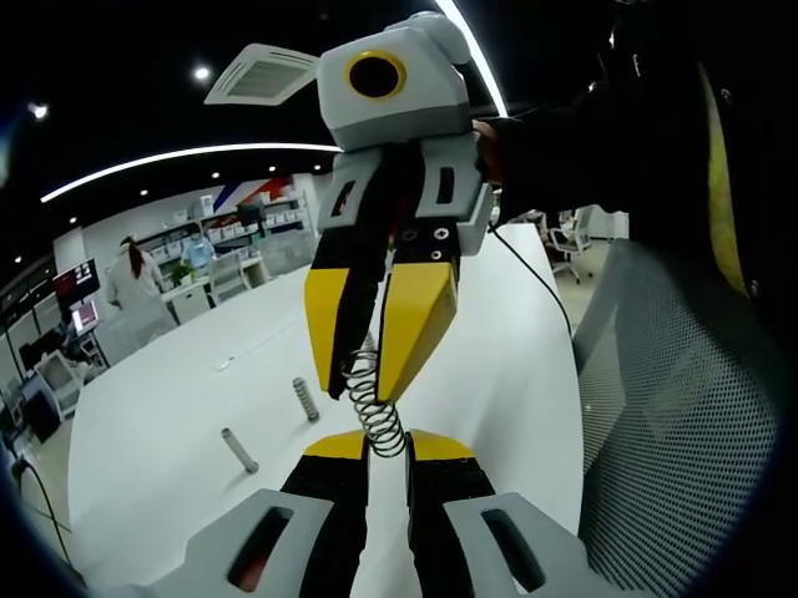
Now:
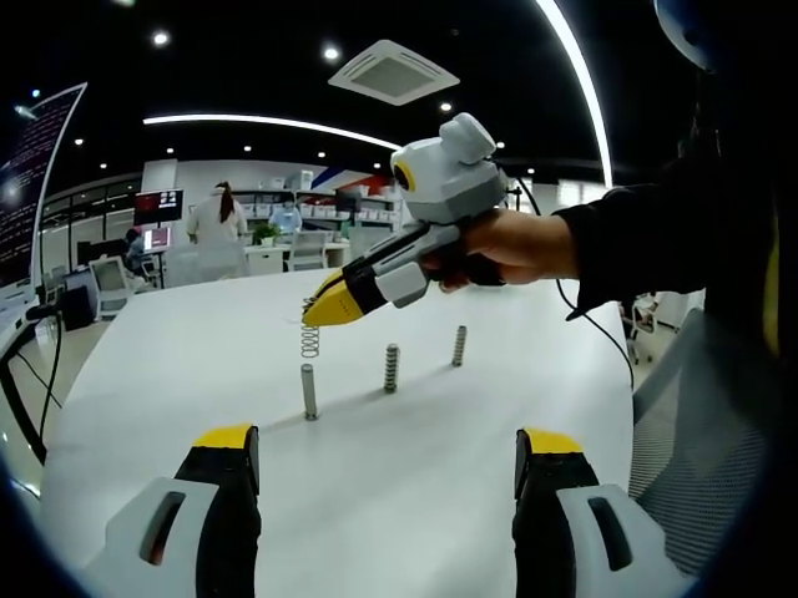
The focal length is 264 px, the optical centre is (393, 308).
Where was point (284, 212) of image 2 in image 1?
[195, 244]
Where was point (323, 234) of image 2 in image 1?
[237, 254]
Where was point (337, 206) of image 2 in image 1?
[242, 221]
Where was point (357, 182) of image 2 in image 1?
[256, 191]
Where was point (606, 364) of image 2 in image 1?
[535, 312]
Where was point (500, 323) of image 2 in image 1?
hidden
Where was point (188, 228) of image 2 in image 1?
[108, 297]
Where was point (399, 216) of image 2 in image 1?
[306, 212]
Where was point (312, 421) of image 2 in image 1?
[254, 472]
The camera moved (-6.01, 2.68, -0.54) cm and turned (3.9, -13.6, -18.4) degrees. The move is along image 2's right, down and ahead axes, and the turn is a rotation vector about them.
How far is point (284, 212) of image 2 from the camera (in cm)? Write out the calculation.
Same point in image 1: (195, 244)
Lens distortion: too large to triangulate
Estimated depth: about 392.0 cm
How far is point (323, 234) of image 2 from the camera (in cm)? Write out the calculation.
Same point in image 1: (237, 254)
Lens distortion: too large to triangulate
Estimated depth: about 311.1 cm
